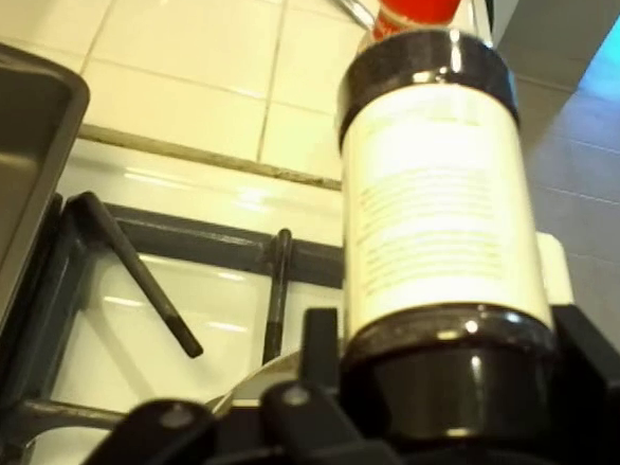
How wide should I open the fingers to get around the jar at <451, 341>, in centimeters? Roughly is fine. around 4 cm
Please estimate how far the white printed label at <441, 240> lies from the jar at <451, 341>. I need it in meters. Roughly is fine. around 0.02 m
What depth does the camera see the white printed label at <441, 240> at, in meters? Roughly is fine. around 0.15 m
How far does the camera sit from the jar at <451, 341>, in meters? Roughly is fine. around 0.14 m
